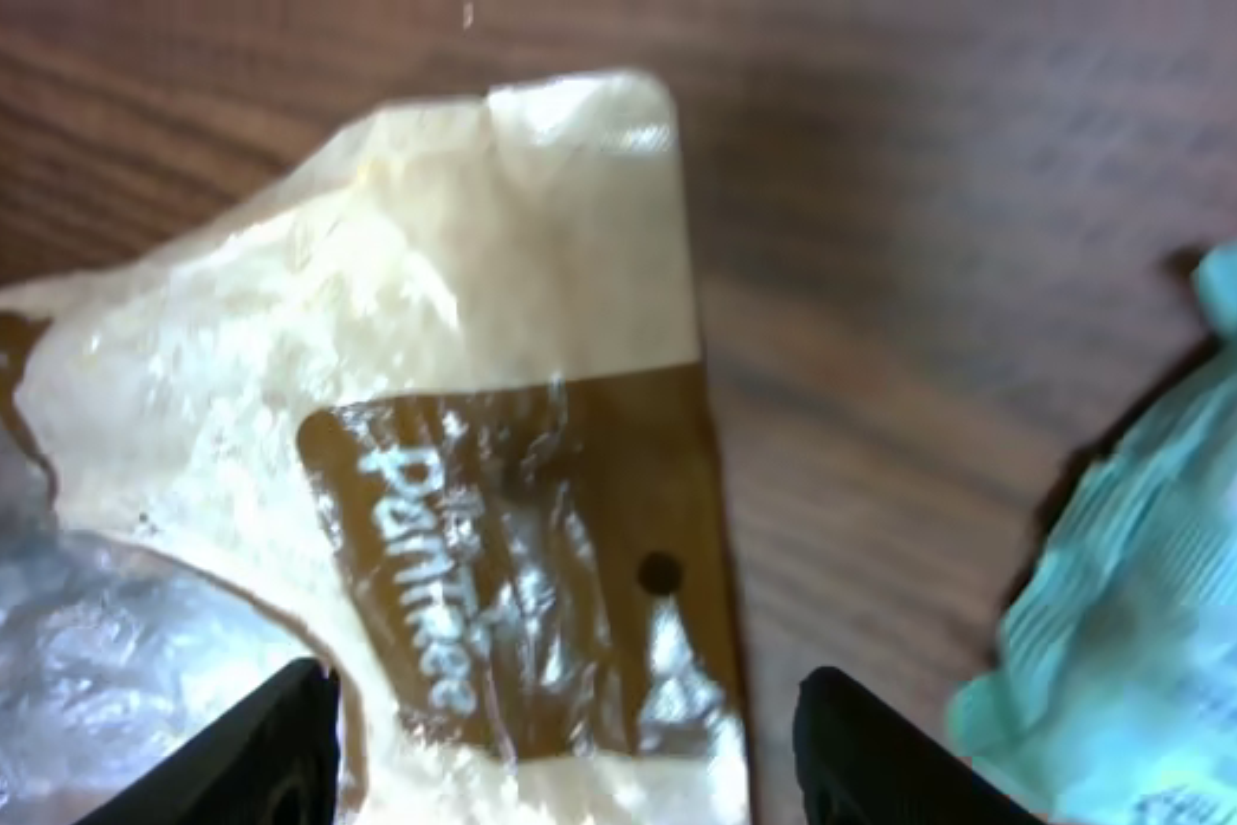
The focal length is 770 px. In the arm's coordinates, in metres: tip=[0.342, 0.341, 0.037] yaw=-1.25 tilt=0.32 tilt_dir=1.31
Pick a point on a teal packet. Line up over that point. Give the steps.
Teal packet: pixel (1153, 722)
Spot straight below the gripper: (647, 569)
Gap right in the picture ≈ 0.069 m
Gap up in the picture ≈ -0.003 m
Picture right, in the arm's axes = (cos(yaw), sin(yaw)) = (cos(-1.25), sin(-1.25)) = (0.315, -0.949)
Picture up, in the arm's axes = (-sin(yaw), cos(yaw)) = (0.949, 0.315)
Move = gap right · picture right + gap up · picture up = 0.069 · (0.315, -0.949) + (-0.003) · (0.949, 0.315) = (0.019, -0.066) m
Target = tip + move = (0.342, 0.341) + (0.019, -0.066) = (0.361, 0.275) m
Distance to move = √(0.019² + (-0.066)²) = 0.069 m
Already lined up (within 0.02 m)? 0.069 ≥ 0.02, so no
